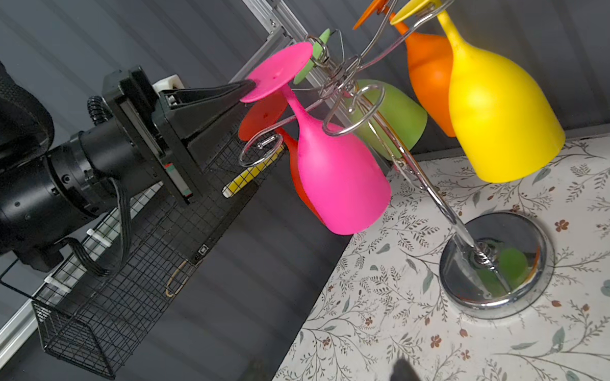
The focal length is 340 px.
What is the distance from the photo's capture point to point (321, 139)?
320 millimetres

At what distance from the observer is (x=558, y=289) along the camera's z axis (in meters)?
0.38

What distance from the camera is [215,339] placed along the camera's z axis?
0.64 metres

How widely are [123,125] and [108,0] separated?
1.480 feet

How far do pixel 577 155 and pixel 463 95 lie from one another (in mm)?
299

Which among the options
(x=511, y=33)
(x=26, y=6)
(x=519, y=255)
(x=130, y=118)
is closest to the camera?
(x=130, y=118)

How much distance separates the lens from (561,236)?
410mm

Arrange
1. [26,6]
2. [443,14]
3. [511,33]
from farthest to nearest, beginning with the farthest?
[26,6]
[511,33]
[443,14]

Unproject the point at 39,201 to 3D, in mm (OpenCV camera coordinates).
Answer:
(-177, 7, 244)

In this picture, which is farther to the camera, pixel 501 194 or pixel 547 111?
pixel 501 194

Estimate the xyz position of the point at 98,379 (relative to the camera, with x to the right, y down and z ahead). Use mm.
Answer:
(-311, 269, 554)

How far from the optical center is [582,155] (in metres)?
0.46

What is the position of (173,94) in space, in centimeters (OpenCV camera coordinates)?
(-10.7, -7.4, 28.8)

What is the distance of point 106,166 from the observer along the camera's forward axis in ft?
0.83

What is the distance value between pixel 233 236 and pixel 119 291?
0.638ft

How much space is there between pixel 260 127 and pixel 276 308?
1.366ft

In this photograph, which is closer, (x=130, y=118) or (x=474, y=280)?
(x=130, y=118)

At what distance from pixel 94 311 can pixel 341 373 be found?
381 mm

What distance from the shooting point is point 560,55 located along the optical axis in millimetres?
450

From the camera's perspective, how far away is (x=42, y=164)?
9.80 inches

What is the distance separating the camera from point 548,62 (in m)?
0.47

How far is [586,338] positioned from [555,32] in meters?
0.36

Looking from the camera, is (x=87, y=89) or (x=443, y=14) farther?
(x=87, y=89)
